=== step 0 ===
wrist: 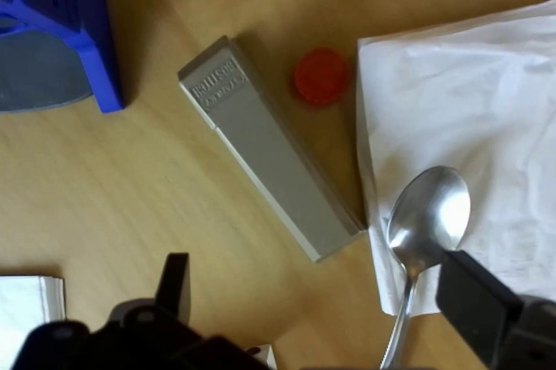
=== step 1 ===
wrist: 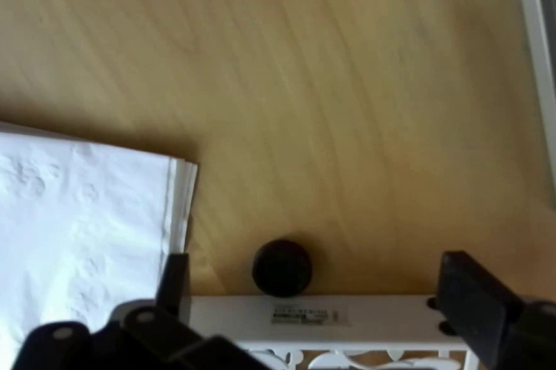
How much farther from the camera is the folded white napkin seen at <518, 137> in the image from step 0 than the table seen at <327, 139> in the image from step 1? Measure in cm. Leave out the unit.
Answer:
4.1
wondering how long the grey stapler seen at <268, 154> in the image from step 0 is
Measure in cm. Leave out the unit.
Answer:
12.4
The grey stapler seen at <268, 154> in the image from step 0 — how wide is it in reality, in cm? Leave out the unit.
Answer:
3.1
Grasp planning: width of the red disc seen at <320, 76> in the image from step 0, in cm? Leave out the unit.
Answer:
3.4
